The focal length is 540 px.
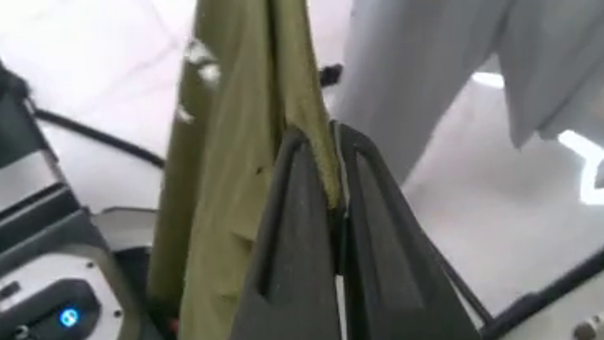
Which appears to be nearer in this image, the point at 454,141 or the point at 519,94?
the point at 519,94

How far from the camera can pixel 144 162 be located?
117.5 cm

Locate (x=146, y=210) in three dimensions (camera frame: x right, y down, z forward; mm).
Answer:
(-323, 83, 1095)

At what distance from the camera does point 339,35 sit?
1.504 metres

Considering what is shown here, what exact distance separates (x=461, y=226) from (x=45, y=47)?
1101 millimetres

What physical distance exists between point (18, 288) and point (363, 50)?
0.473 m

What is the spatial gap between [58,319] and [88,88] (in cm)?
87.4

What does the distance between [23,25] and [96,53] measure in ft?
0.712

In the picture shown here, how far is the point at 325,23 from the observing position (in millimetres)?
1524

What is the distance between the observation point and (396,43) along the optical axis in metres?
0.670

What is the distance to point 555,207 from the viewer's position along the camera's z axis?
129.2 centimetres

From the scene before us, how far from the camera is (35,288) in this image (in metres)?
0.521

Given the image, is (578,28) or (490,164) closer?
(578,28)

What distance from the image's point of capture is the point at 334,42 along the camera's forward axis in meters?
1.490

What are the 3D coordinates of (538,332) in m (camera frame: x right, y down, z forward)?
(0.480, 0.330, 1.108)

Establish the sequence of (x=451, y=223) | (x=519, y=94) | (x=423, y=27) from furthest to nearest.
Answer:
(x=451, y=223), (x=519, y=94), (x=423, y=27)

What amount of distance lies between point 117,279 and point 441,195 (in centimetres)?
88.4

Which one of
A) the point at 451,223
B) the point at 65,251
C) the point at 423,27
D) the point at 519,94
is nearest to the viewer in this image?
the point at 65,251

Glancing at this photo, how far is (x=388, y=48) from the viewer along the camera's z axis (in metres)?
0.673

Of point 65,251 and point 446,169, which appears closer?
point 65,251

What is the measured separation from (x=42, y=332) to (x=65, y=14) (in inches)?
44.20

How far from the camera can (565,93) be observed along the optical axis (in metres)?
0.837

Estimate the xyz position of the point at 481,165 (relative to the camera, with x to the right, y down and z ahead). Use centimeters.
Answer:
(43.6, -1.1, 132.4)
